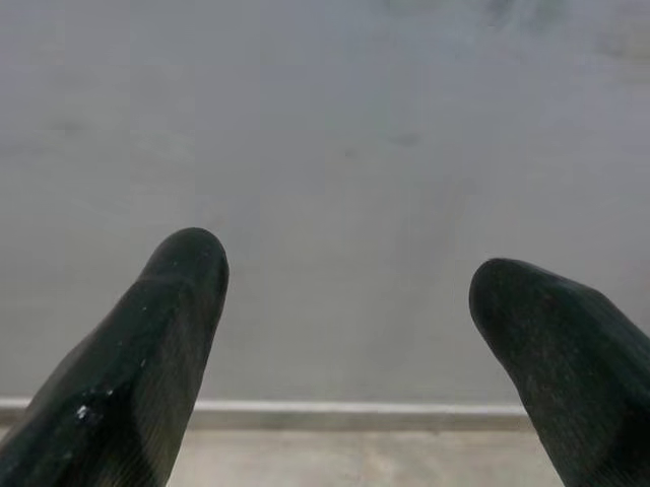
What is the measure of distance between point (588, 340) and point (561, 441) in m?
0.02

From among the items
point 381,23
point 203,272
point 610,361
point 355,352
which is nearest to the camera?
point 610,361

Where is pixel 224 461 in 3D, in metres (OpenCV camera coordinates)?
(-0.193, 0.424, 0.797)

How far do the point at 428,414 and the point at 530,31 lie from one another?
28.06 inches

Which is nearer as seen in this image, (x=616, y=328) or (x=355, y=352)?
(x=616, y=328)

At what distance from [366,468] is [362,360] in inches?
10.17

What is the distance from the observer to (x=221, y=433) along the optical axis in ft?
2.65

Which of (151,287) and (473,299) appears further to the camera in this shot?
(473,299)

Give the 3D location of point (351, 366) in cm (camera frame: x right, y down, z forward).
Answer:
(5.0, 22.5, 75.0)

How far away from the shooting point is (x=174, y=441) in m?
0.07

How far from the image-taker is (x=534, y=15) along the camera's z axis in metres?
0.43

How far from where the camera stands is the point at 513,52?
0.45 m

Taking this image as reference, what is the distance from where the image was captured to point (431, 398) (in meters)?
0.81

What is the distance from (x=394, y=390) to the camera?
2.590 ft

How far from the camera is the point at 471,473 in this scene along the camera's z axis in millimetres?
852

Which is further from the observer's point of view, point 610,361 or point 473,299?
point 473,299

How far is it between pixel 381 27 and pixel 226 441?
2.531ft

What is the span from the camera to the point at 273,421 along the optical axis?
79.4 cm

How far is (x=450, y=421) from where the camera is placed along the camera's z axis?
877 mm

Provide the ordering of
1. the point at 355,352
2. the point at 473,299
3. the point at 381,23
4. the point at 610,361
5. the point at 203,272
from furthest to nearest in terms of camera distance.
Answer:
1. the point at 355,352
2. the point at 381,23
3. the point at 473,299
4. the point at 203,272
5. the point at 610,361

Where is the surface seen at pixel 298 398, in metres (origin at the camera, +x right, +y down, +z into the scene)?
(-0.050, 0.295, 0.784)

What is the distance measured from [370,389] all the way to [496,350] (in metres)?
0.73

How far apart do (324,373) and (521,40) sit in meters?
0.60
